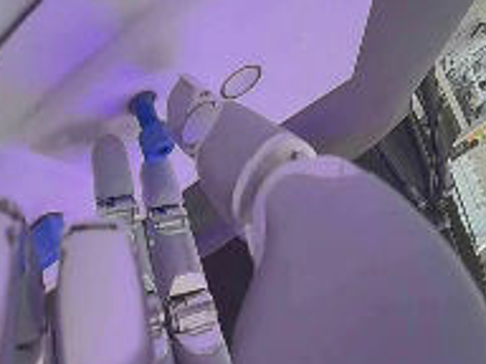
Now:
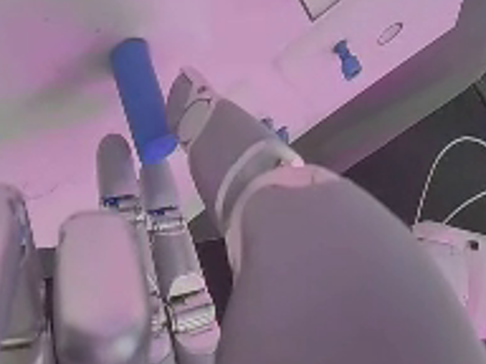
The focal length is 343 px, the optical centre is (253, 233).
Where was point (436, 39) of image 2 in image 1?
[325, 93]
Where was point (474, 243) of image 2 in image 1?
hidden
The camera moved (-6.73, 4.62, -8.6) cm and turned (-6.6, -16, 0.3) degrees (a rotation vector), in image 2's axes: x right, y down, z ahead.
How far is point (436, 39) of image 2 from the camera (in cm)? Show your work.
In image 1: (325, 93)
Lens distortion: too large to triangulate
Estimated depth ~ 30.5 cm
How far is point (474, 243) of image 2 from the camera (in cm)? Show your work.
In image 1: hidden, so can't triangulate
Estimated depth ~ 36.0 cm
